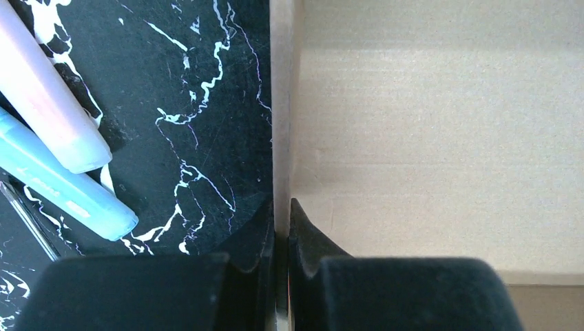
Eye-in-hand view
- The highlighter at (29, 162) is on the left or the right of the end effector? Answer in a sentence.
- I'd say left.
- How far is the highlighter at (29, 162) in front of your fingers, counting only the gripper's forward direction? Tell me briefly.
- About 0.9 cm.
